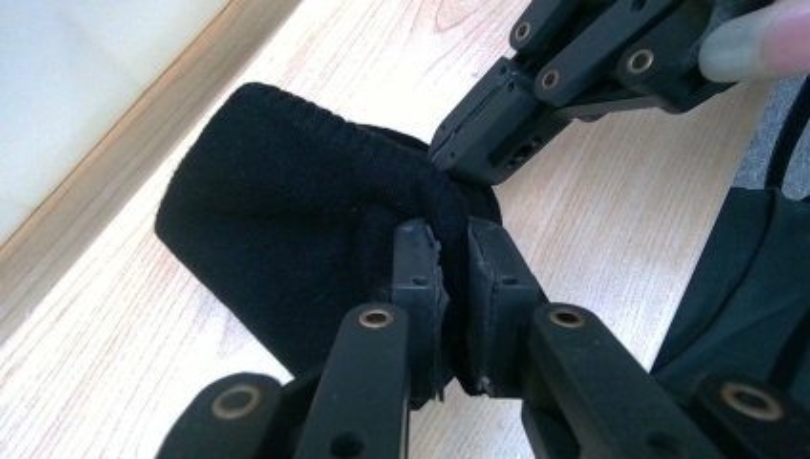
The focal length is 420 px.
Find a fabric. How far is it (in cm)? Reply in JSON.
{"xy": [298, 184], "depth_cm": 9.0}
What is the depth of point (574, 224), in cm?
15.7
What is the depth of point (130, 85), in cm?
15.3
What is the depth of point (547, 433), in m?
0.064
